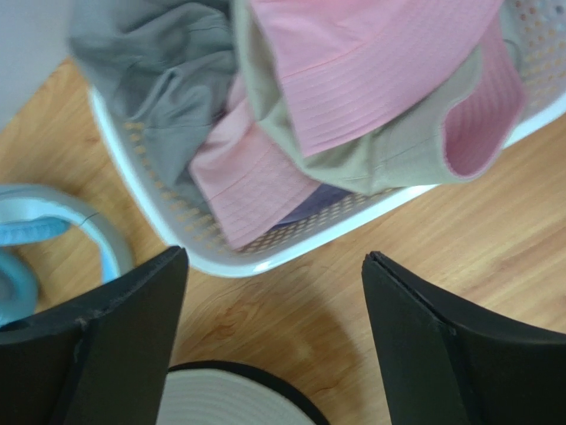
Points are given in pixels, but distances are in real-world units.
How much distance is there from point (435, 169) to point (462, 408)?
0.18 metres

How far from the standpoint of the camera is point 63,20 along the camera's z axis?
0.37 m

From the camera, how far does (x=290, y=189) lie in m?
0.32

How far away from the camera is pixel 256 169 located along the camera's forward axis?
1.063 feet

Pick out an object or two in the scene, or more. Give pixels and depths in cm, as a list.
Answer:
- pink hat (372,62): 28.0 cm
- lavender scrap (318,199): 32.3 cm
- tan hat (398,150): 25.7 cm
- grey hat (150,62): 29.4 cm

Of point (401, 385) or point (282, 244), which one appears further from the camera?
point (282, 244)

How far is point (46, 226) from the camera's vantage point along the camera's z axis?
370 millimetres

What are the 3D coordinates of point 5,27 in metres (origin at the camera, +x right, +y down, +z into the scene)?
(-0.250, -0.166, 0.332)

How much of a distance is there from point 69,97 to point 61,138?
0.155 feet

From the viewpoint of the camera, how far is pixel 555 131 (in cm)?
32.7

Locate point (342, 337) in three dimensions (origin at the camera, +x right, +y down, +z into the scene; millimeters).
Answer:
(60, 126, 386)

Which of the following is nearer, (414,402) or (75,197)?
(414,402)

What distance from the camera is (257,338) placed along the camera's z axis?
40.5cm

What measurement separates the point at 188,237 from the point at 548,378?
285mm

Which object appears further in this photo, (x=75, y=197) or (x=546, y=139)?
(x=75, y=197)

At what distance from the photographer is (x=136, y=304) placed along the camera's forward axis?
0.320ft

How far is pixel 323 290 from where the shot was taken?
384 millimetres
